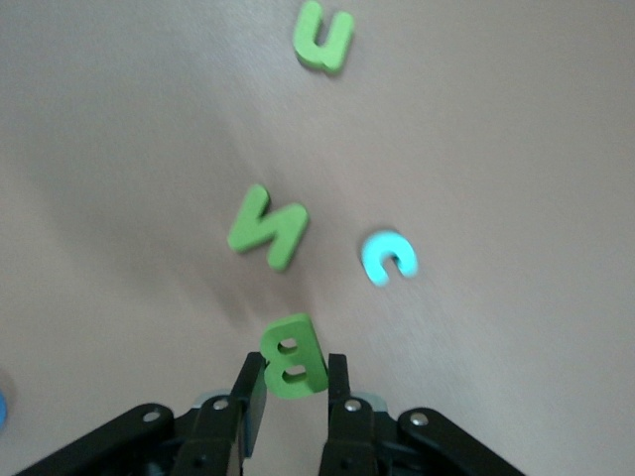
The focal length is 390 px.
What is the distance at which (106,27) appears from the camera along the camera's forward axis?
0.169 meters

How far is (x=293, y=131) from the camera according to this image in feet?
0.584

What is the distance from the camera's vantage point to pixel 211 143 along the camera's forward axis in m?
0.178

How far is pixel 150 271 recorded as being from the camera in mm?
186

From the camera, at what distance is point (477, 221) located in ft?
0.612

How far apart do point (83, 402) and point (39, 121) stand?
0.458 ft

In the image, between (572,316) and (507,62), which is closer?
(507,62)

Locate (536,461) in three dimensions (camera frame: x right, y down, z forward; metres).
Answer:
(0.118, 0.120, 0.208)

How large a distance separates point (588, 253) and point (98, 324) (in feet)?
0.812

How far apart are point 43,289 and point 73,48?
0.114m

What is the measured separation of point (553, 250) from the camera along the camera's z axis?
0.623ft

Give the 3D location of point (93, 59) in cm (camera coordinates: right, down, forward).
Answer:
(-10.2, -8.2, 17.1)

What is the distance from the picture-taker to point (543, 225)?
0.188 metres

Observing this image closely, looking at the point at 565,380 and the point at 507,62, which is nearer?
the point at 507,62

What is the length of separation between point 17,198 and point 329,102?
154 mm

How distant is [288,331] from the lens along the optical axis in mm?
149

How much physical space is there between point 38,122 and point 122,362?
0.397 feet

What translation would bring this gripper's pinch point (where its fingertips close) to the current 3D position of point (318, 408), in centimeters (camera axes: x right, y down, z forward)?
(0.9, 2.4, 3.6)

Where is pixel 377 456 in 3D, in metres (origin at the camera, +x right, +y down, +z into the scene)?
(0.016, 0.060, 0.106)

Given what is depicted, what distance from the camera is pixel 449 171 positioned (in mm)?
182

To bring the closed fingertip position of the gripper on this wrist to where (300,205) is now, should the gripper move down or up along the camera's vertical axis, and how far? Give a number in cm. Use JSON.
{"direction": "up", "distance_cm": 7.9}

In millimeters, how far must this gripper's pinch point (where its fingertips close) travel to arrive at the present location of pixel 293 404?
41

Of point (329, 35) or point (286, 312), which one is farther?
point (286, 312)

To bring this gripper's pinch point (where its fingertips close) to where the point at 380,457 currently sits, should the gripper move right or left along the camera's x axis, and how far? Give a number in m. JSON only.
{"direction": "right", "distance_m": 0.027}

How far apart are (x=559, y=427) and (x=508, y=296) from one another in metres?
0.082
